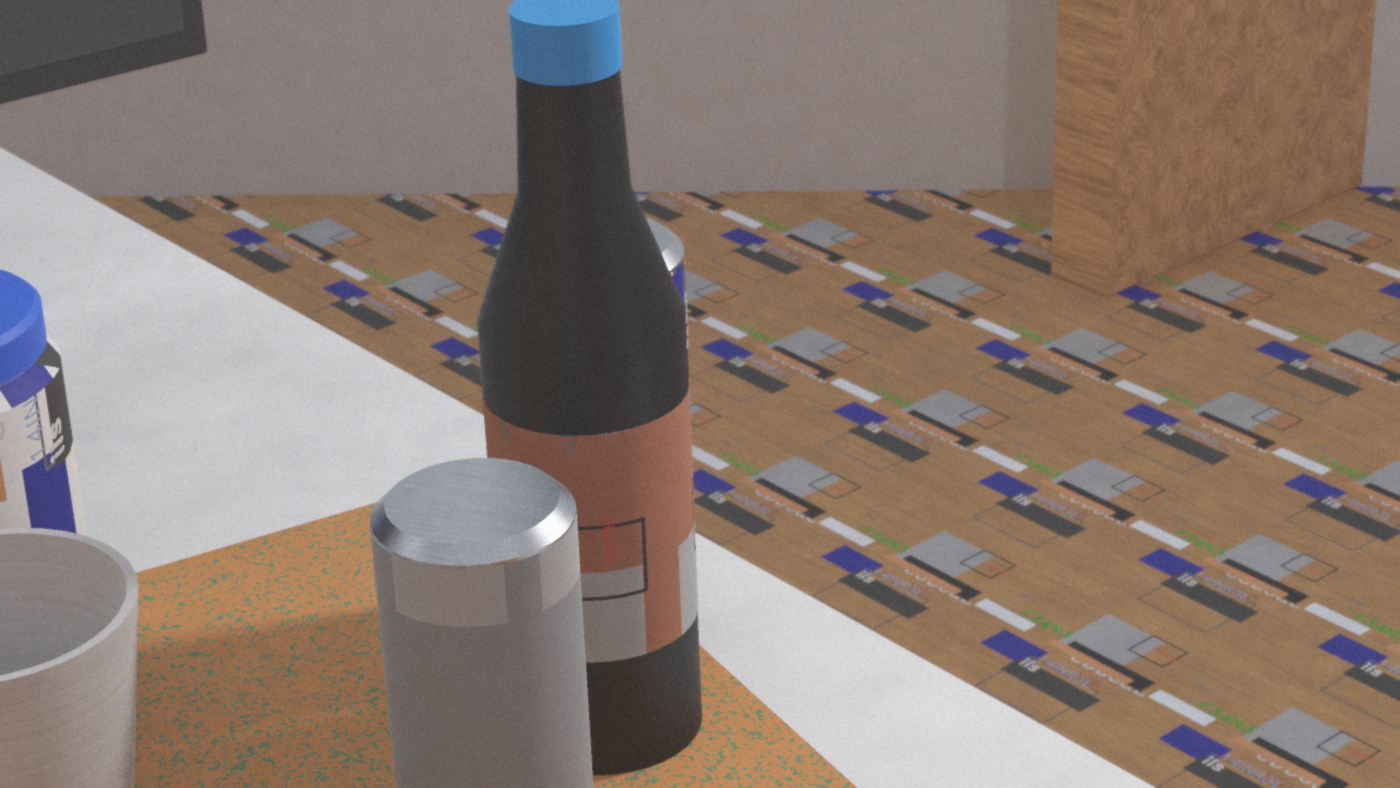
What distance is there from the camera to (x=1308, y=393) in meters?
3.09

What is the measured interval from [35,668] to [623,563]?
171 mm

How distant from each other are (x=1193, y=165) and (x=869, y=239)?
1.317ft

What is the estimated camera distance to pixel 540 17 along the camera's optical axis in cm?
77.8

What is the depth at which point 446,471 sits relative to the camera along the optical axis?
0.76 metres

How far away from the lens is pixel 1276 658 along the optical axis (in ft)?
8.62

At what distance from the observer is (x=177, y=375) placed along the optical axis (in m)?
1.11

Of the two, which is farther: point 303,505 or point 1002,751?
point 303,505

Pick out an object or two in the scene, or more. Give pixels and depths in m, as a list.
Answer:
- bottle (598, 379): 0.804 m

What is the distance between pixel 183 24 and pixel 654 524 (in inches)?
16.51

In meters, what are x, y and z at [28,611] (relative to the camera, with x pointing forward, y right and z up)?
(0.828, -0.192, -0.062)

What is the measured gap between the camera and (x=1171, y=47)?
3.24 metres

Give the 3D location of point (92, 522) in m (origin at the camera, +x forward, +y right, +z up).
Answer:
(1.013, -0.213, -0.045)

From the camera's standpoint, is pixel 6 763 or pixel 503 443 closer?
pixel 6 763

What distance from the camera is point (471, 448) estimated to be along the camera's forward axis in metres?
1.05

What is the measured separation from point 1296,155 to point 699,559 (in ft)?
8.56

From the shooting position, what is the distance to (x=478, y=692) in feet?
2.42

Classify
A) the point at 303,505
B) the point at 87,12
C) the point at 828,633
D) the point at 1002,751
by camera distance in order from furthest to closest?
the point at 87,12
the point at 303,505
the point at 828,633
the point at 1002,751
